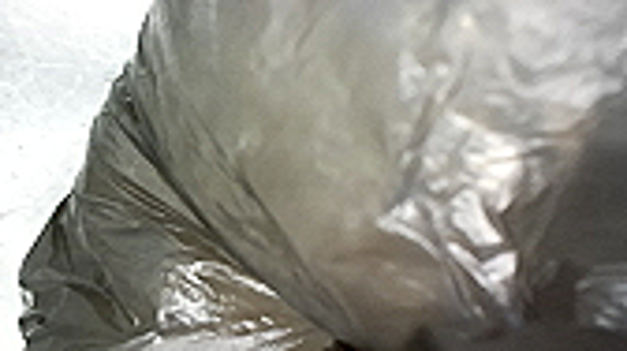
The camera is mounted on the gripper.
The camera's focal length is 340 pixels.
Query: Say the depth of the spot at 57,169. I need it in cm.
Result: 49.5 cm
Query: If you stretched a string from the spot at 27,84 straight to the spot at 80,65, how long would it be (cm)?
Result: 7.0 cm
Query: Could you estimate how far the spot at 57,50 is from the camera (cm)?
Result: 48.3 cm
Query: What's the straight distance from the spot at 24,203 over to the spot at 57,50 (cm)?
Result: 22.4 cm
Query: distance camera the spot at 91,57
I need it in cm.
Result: 50.5 cm
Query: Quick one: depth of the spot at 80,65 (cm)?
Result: 49.8 cm
